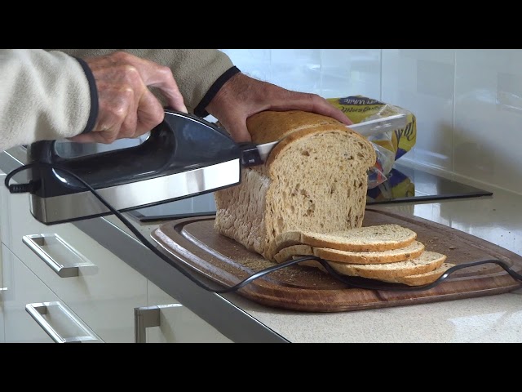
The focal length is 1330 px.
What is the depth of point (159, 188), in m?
1.67
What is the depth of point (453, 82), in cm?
231.3
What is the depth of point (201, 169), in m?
1.69
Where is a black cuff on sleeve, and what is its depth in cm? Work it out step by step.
Location: (92, 96)
Edge pixels: (86, 63), (92, 129)
Size in the image = √((92 − 86)² + (129 − 63)²) = 66 px
Actual size ≈ 7.5 cm
Distance = focal length × actual size / size in the image = 1330 × 7.5 / 66 = 151.1 cm
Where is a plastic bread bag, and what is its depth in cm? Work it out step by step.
Location: (378, 138)
Edge pixels: (359, 95), (395, 160)
Size in the image = √((395 − 359)² + (160 − 95)²) = 74 px
Actual size ≈ 12.7 cm
Distance = focal length × actual size / size in the image = 1330 × 12.7 / 74 = 228.3 cm
